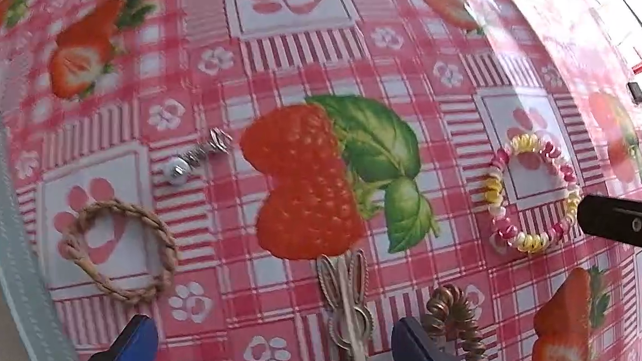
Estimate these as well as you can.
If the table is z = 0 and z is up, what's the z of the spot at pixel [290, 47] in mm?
0 millimetres

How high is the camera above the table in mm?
144 millimetres

